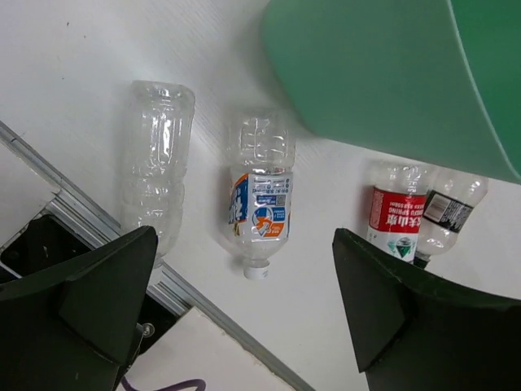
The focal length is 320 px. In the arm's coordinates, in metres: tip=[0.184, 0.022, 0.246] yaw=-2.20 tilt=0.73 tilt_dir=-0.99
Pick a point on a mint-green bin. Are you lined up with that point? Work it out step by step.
Mint-green bin: pixel (415, 79)
Spot straight below the gripper: (188, 172)
Offset right in the image ≈ 0.099 m
Offset up in the image ≈ 0.076 m
Image right, in the arm's axes = (cos(yaw), sin(yaw)) = (cos(-2.20), sin(-2.20)) = (-0.589, -0.808)
Image up, in the arm's axes = (-sin(yaw), cos(yaw)) = (0.808, -0.589)
Move = offset right × image right + offset up × image up = 0.099 × (-0.589, -0.808) + 0.076 × (0.808, -0.589) = (0.003, -0.125) m
New position = tip + move = (0.184, 0.022) + (0.003, -0.125) = (0.187, -0.103) m
Length of the move = √(0.003² + (-0.125)²) = 0.125 m
Lined up (within 0.02 m)? 0.125 ≥ 0.02, so no
